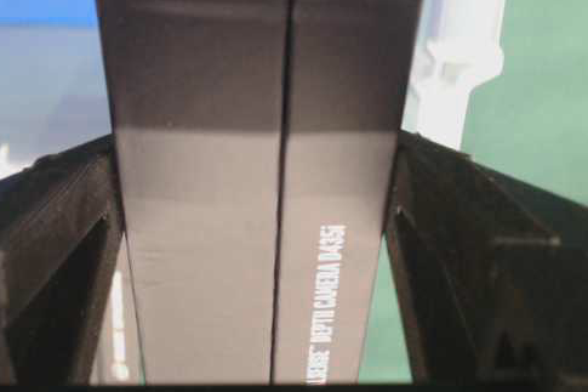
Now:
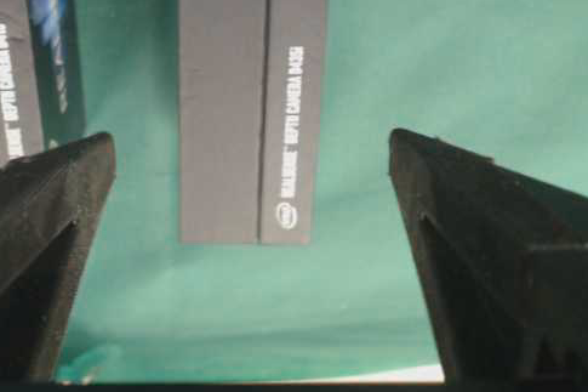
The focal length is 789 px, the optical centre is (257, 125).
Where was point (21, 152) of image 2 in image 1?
[123, 348]
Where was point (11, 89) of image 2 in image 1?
[120, 311]
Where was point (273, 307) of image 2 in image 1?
out of view
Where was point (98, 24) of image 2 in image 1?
hidden
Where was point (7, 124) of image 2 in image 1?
[116, 331]
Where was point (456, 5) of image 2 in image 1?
hidden
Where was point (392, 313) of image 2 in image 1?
out of view
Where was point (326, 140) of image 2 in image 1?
hidden
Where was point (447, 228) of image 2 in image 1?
on the gripper
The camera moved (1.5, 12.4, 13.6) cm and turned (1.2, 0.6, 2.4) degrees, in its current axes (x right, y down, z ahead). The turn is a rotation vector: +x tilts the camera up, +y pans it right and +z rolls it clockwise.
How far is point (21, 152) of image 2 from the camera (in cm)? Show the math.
Same point in image 1: (123, 348)
Lens distortion: small
Without the rotation = (123, 348) rotated by (-1.2, -0.6, -2.4) degrees = (124, 372)
Shift in y = 372 - 152 = 220 px
Pixels from centre = 372 - 125 = 247 px
Depth = (focal length * move down - pixels from centre * move ahead) / shift = (789 * 12.4 - 247 * 13.6) / 220 = (9783.6 - 3359.2) / 220 = 6424.4 / 220 = 29.2 cm
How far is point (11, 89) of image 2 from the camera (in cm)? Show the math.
Same point in image 1: (120, 311)
Lens distortion: small
Without the rotation = (120, 311) rotated by (-1.2, -0.6, -2.4) degrees = (119, 335)
Shift in y = 335 - 89 = 246 px
Pixels from centre = 335 - 125 = 210 px
Depth = (focal length * move down - pixels from centre * move ahead) / shift = (789 * 12.4 - 210 * 13.6) / 246 = (9783.6 - 2856) / 246 = 6927.6 / 246 = 28.2 cm
